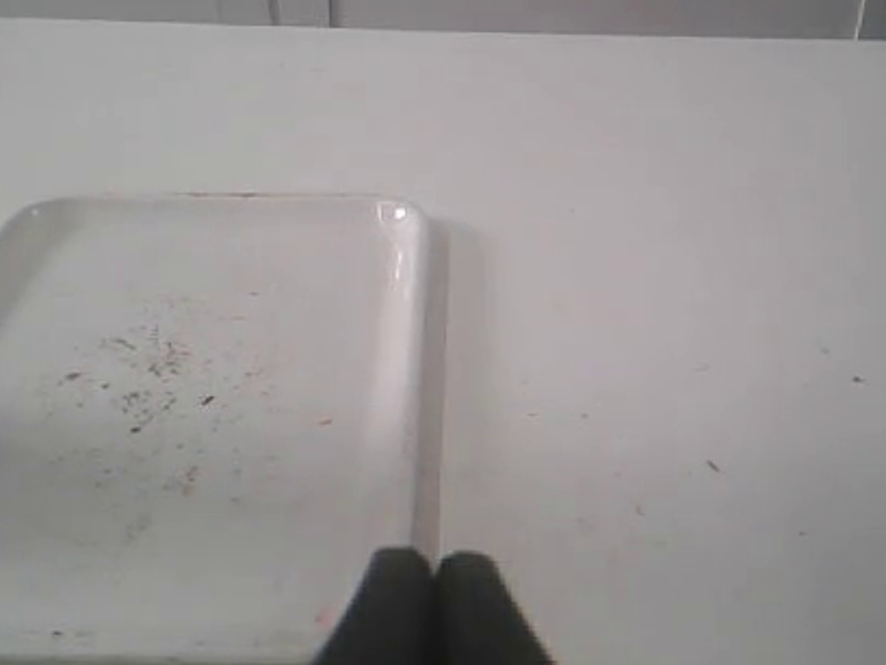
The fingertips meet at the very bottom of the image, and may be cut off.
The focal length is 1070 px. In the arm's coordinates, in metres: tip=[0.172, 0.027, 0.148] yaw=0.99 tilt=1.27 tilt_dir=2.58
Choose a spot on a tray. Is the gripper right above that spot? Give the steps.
Tray: pixel (139, 453)
Spot straight below the gripper: below the picture
Gap right in the picture ~ -0.109 m
Gap up in the picture ~ 0.199 m
Picture right, in the arm's axes = (cos(yaw), sin(yaw)) = (cos(0.99), sin(0.99)) = (0.549, 0.836)
Picture up, in the arm's axes = (-sin(yaw), cos(yaw)) = (-0.836, 0.549)
Move = gap right * picture right + gap up * picture up = -0.109 * (0.549, 0.836) + 0.199 * (-0.836, 0.549) = (-0.226, 0.018) m
New position = tip + move = (0.172, 0.027) + (-0.226, 0.018) = (-0.054, 0.045) m
Distance to move = sqrt((-0.226)**2 + 0.018**2) = 0.227 m
Lined up (within 0.02 m)? 0.227 >= 0.02, so no
